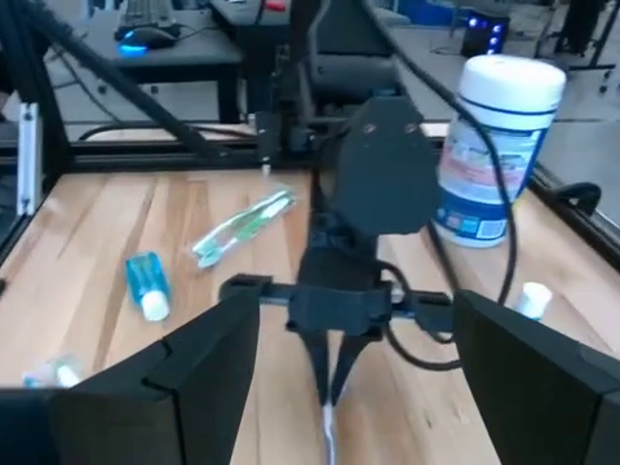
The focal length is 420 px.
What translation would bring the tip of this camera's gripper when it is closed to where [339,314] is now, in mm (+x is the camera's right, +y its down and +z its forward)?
(6, 33, 156)

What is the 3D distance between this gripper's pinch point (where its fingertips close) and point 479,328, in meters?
0.03

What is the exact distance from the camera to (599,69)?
14.689 feet

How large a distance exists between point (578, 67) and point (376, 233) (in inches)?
218.01

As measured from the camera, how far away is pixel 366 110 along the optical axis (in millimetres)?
229

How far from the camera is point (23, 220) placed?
0.54 metres

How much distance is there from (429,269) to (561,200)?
273mm

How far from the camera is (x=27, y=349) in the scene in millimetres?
384

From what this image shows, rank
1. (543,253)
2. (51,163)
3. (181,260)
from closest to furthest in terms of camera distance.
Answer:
1. (181,260)
2. (543,253)
3. (51,163)

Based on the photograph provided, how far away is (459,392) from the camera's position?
0.37 meters

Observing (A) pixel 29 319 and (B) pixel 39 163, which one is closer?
(A) pixel 29 319

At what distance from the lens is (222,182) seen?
2.112ft

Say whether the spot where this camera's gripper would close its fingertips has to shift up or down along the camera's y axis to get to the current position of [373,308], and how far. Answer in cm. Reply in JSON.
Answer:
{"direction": "down", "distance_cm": 2.8}

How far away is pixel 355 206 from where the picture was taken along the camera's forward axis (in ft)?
0.75

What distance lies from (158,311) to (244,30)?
0.75 metres

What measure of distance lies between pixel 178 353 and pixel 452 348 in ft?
1.26

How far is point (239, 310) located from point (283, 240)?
444 millimetres

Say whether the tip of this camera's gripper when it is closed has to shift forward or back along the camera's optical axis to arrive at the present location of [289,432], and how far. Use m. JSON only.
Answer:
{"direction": "forward", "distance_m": 0.225}

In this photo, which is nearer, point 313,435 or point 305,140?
point 313,435

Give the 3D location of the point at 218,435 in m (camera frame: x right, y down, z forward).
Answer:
(-0.017, 0.037, 0.076)

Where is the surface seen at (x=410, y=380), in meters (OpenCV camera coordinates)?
(0.090, 0.133, 0.376)

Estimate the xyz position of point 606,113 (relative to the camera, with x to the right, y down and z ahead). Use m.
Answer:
(2.590, -1.044, 3.604)

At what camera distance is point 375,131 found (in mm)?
230

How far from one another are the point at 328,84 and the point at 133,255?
326 millimetres

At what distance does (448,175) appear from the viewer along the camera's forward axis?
0.51m

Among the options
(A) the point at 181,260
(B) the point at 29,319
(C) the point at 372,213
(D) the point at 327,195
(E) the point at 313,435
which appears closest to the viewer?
(C) the point at 372,213

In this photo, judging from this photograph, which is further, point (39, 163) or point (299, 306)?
point (39, 163)
